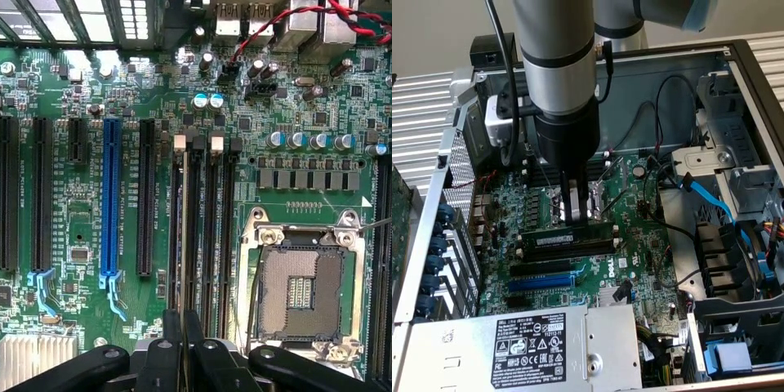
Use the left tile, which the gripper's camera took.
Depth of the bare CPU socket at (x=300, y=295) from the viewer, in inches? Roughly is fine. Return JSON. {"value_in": 8}
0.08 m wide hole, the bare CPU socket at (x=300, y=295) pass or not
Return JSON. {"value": true}
